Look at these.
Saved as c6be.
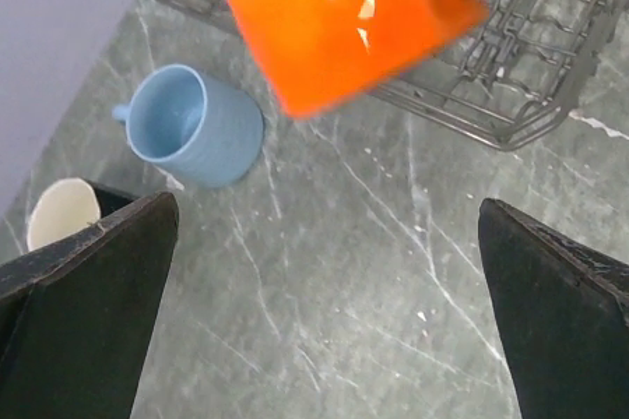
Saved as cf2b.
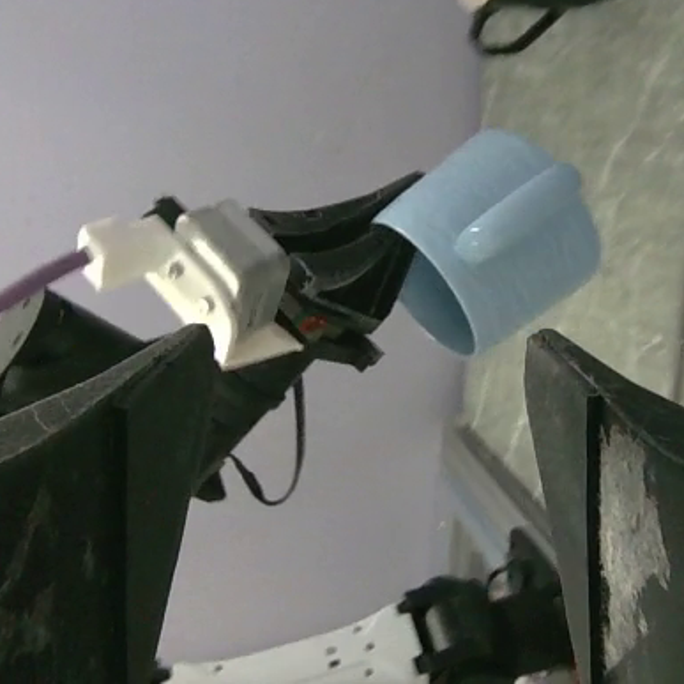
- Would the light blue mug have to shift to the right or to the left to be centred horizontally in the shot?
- left
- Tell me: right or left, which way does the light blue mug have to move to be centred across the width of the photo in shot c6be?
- right
